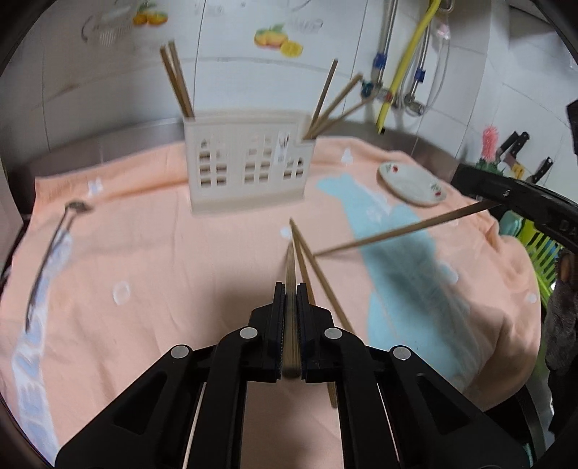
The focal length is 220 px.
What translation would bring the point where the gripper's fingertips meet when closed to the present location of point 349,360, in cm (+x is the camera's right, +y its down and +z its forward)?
(2.0, 0.8, -6.6)

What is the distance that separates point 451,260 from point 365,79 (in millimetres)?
439

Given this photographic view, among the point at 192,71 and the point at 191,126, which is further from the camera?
the point at 192,71

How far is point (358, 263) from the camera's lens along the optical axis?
29.0 cm

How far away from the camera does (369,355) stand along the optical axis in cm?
6.6

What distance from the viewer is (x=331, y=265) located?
28.0cm

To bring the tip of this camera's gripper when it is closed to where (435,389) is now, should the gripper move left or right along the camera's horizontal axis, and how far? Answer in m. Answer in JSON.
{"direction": "right", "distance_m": 0.045}

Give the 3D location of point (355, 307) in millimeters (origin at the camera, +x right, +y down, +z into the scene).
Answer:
(73, 85, 236)

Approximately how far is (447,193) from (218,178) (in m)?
0.52

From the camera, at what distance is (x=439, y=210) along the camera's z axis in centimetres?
43.6

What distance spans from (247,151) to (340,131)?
29.0 cm

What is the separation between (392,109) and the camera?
0.50 metres

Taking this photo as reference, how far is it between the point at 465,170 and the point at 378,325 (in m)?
0.18

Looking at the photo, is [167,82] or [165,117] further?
[165,117]

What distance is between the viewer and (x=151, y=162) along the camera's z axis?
32.0 centimetres

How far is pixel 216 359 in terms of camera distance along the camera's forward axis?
6.4cm

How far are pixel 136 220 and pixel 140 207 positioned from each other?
0.03 meters

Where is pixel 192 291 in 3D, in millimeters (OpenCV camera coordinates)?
(-106, 63, 217)

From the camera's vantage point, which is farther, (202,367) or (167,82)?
(167,82)

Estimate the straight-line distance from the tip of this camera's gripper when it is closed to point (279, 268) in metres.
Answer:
0.13

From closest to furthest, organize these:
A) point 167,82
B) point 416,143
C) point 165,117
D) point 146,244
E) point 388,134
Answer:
point 146,244
point 167,82
point 165,117
point 388,134
point 416,143

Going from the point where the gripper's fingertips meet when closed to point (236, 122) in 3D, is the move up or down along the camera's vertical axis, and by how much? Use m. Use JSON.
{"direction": "up", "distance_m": 0.169}

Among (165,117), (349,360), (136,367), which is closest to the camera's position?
(349,360)

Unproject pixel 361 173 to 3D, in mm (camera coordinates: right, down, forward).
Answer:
(172, -146, 511)

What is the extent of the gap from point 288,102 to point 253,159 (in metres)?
0.21

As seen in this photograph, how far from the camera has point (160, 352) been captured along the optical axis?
15.8 cm

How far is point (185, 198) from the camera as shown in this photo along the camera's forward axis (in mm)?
333
